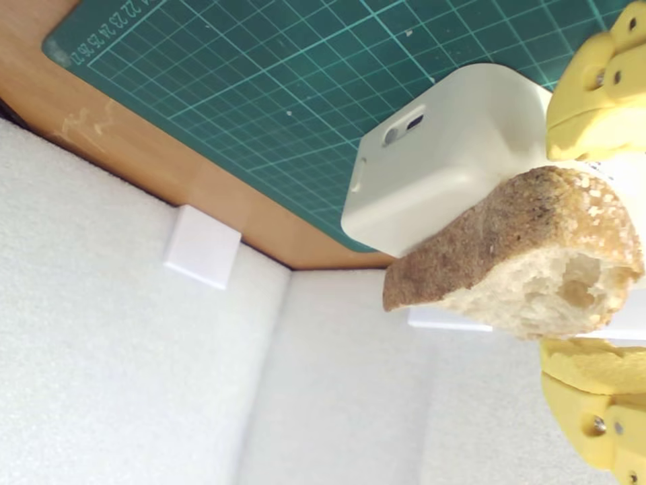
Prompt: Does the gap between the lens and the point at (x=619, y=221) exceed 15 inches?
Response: No.

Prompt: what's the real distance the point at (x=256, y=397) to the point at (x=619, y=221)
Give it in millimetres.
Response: 460 millimetres.

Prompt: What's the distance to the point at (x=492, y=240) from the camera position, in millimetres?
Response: 207 millimetres.

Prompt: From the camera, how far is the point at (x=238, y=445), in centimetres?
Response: 54.8 centimetres.

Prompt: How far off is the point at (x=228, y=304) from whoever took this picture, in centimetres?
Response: 54.7 centimetres.

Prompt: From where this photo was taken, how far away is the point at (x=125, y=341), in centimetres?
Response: 45.8 centimetres.

